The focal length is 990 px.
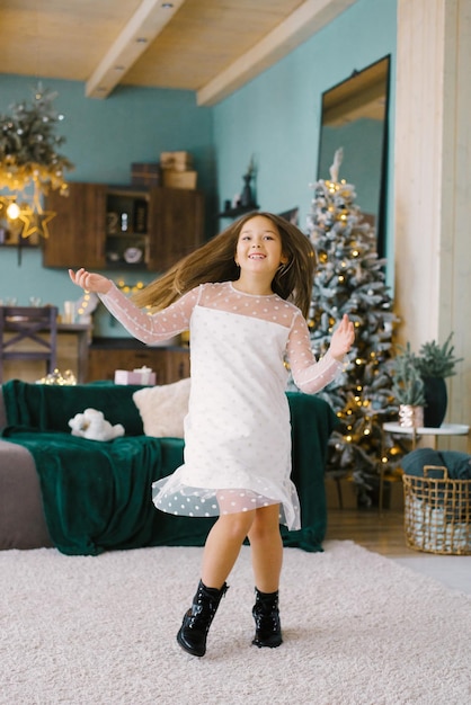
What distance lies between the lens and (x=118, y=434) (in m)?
4.57

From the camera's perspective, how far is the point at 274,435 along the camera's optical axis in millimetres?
2568

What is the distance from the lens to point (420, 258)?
17.5ft

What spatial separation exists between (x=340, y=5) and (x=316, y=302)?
2.25 m

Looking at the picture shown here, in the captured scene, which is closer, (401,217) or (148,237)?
(401,217)

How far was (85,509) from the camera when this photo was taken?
4035mm

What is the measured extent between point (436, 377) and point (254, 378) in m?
2.43

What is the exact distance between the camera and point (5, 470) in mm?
4000

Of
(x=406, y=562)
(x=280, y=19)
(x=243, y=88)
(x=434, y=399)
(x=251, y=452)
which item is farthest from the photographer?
(x=243, y=88)

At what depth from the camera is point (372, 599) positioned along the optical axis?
324 centimetres

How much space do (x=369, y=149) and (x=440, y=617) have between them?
3777mm

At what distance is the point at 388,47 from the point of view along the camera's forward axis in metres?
6.05

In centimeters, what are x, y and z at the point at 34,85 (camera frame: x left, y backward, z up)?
(183, -899, 243)

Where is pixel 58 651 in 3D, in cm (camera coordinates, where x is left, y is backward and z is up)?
(46, -258, -78)

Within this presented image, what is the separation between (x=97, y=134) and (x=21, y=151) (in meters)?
2.55

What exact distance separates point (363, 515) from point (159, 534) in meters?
1.47

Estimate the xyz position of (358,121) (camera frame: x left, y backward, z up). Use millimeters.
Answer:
(-797, -6395, 1496)

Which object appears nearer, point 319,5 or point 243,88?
point 319,5

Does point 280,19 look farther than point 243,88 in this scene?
No

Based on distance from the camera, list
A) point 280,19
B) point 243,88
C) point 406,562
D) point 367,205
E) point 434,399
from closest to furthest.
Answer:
point 406,562 → point 434,399 → point 367,205 → point 280,19 → point 243,88

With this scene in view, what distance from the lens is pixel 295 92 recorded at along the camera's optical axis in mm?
7582

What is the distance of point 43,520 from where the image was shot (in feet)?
13.3

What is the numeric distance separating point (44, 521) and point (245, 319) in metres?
1.80
